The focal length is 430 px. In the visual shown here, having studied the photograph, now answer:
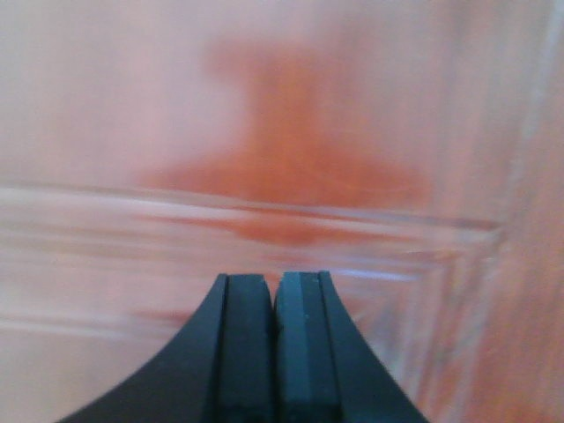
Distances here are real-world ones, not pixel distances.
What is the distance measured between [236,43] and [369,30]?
0.042 m

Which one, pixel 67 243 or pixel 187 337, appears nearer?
pixel 187 337

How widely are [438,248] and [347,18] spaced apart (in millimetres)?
86

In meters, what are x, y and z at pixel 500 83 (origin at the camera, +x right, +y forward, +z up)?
(0.074, 0.143, 0.035)

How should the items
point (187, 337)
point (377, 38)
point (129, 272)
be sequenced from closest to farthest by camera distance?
point (187, 337), point (377, 38), point (129, 272)

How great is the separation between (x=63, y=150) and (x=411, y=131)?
0.118 meters

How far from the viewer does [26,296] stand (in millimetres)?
165

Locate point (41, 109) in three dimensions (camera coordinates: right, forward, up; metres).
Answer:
(-0.076, 0.146, 0.027)

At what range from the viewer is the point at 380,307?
16.7cm

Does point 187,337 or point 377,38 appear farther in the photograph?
point 377,38

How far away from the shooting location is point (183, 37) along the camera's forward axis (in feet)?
0.454

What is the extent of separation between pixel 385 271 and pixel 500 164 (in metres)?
0.054

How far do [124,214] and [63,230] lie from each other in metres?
0.023

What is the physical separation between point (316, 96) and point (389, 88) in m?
0.023

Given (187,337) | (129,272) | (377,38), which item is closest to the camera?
(187,337)

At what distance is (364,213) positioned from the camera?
154 mm

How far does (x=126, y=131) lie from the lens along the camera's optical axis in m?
0.147

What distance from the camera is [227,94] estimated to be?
0.470 ft

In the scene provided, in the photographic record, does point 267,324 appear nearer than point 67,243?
Yes

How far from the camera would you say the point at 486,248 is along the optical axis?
6.23 inches

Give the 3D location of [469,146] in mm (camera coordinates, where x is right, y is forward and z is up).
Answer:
(66, 148, 15)

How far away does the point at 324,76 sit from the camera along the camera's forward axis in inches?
5.58

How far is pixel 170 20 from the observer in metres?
0.137
